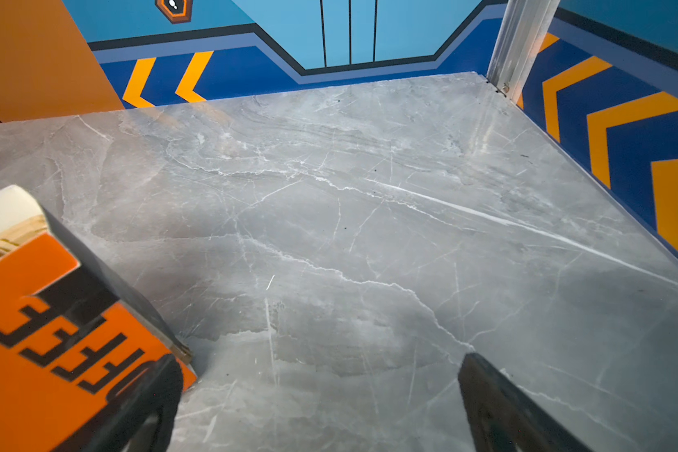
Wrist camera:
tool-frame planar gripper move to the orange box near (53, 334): left by 9 cm / up by 1 cm
